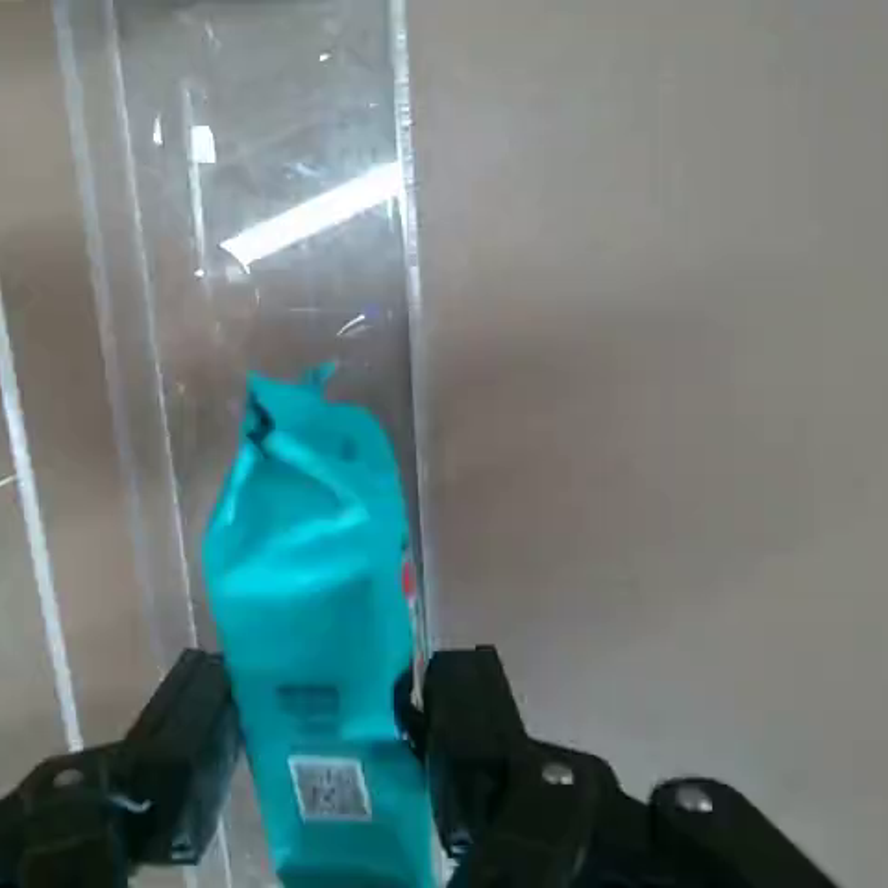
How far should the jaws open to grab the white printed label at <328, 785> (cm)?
About 1.3 centimetres across.
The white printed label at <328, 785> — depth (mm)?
About 127 millimetres.
